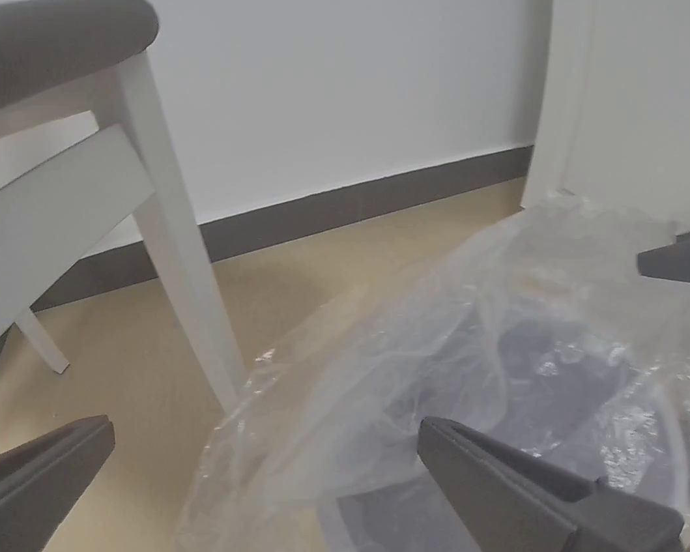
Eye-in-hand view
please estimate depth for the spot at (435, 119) 680 millimeters
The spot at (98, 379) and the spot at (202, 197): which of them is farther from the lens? the spot at (202, 197)
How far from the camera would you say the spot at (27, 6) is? 49 millimeters
